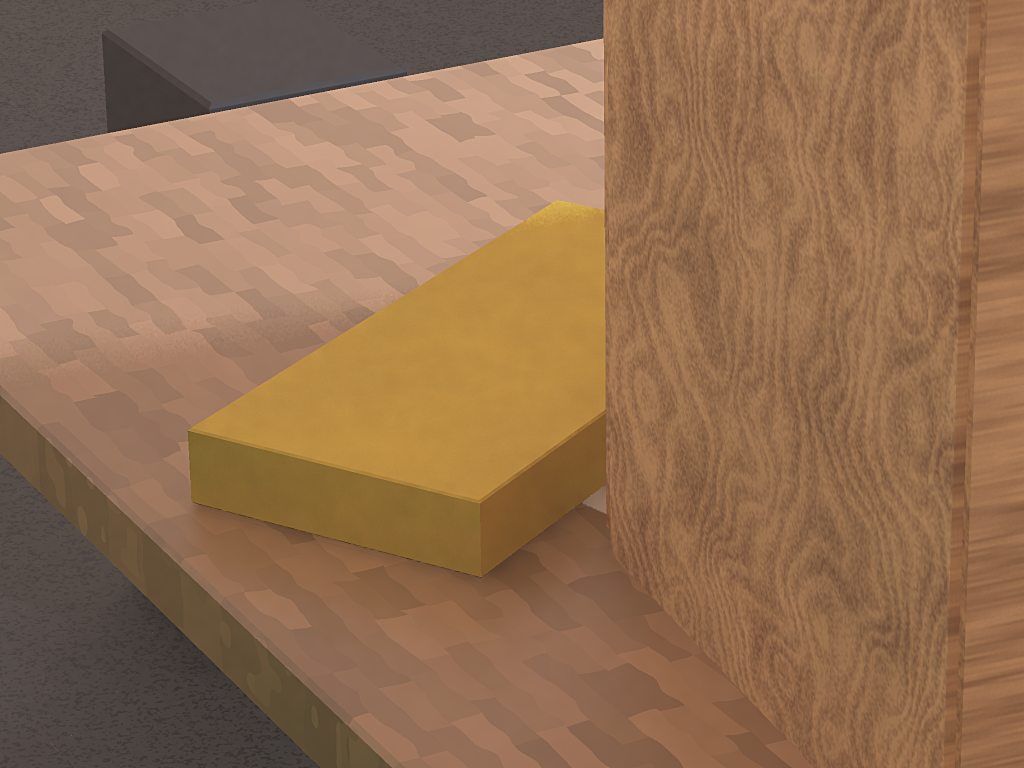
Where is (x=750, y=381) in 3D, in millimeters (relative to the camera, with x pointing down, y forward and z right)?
(-1, 1209, 72)

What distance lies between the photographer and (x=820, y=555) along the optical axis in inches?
46.49

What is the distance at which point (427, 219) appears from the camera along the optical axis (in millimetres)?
1632

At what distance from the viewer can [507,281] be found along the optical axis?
1493mm

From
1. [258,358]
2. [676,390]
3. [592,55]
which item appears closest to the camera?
[676,390]

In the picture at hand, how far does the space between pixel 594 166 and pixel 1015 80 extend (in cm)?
65.0

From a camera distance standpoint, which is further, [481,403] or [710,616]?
[481,403]

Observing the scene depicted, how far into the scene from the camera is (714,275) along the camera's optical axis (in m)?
1.22

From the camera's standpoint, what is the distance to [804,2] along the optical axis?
1.13m

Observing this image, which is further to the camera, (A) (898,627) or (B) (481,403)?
(B) (481,403)

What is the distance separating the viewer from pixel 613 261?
1301 mm

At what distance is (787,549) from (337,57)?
1989 millimetres

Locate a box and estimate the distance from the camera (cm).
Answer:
(436,410), 138.6 cm

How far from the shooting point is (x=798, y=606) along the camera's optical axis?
47.35 inches

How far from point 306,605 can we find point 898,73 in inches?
13.11

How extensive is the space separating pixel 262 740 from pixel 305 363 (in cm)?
176.2

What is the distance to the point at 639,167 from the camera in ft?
4.15

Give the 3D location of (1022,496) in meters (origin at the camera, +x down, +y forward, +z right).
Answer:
(0.031, 1.094, 0.140)
